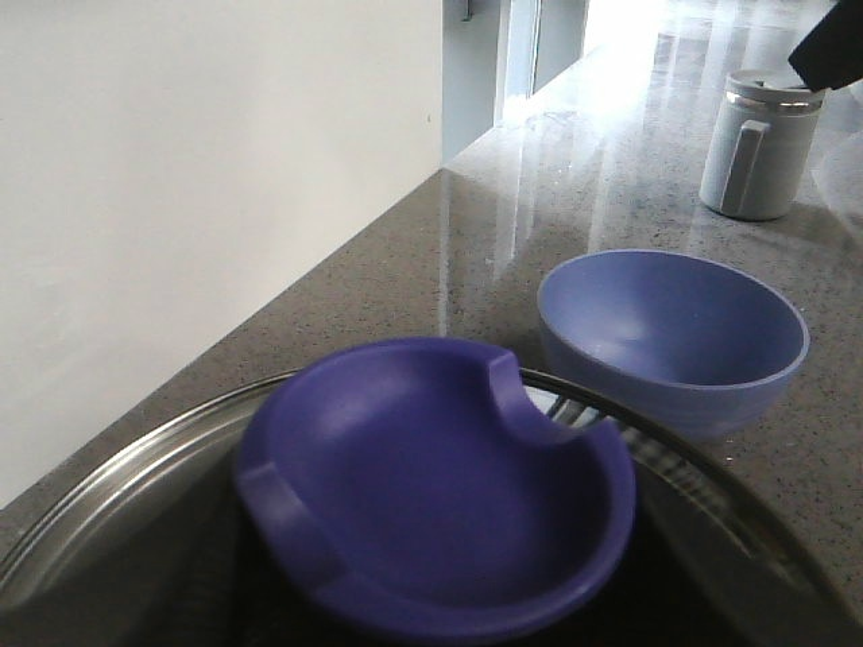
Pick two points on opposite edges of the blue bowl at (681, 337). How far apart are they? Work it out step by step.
Actual size ≈ 14.7 cm
Edges: (549, 274), (784, 389)
Size in the image = √((784 - 549)² + (389 - 274)²) = 262 px
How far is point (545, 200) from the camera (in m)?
0.687
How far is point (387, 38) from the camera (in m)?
0.583
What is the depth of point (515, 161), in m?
0.780
